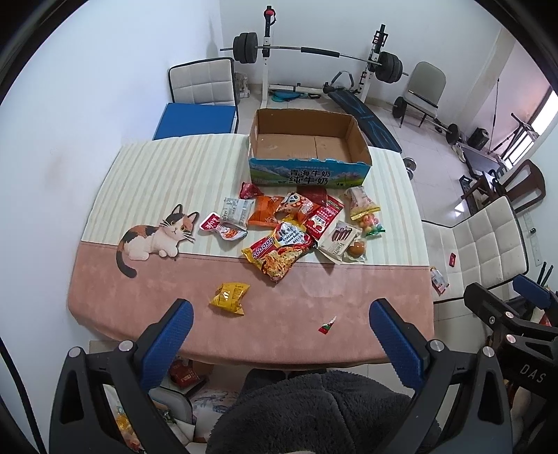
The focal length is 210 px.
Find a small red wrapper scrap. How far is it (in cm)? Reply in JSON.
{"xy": [327, 326], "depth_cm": 47.7}
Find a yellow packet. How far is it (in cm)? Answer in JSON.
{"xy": [229, 298], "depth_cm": 45.9}
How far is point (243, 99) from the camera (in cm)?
198.7
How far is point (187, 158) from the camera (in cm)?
66.3
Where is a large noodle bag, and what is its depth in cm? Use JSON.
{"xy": [279, 253], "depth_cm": 51.2}
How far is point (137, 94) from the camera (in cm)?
73.5
